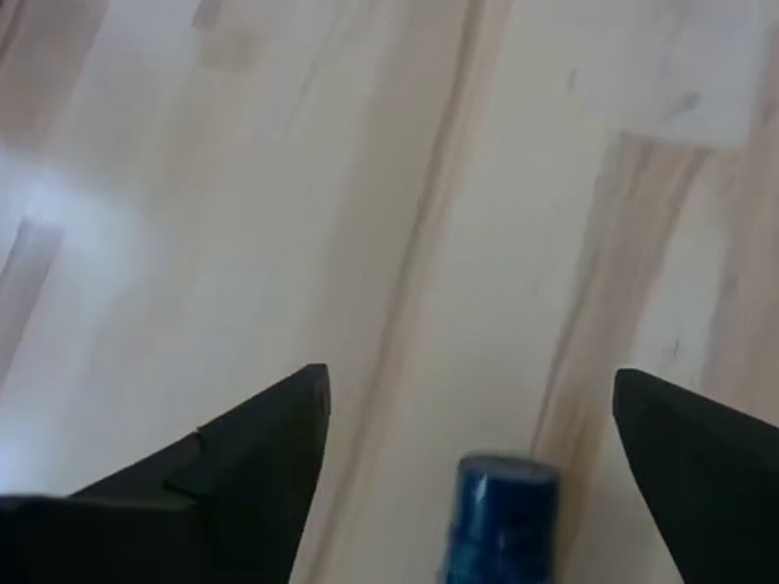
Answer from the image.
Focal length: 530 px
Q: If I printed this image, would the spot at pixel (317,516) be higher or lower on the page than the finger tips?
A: lower
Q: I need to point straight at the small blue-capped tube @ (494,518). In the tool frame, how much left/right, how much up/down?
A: 0.8 cm right and 4.9 cm down
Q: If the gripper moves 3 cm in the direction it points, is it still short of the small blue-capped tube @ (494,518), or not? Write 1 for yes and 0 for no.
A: 0
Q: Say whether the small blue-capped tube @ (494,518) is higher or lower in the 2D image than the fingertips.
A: lower
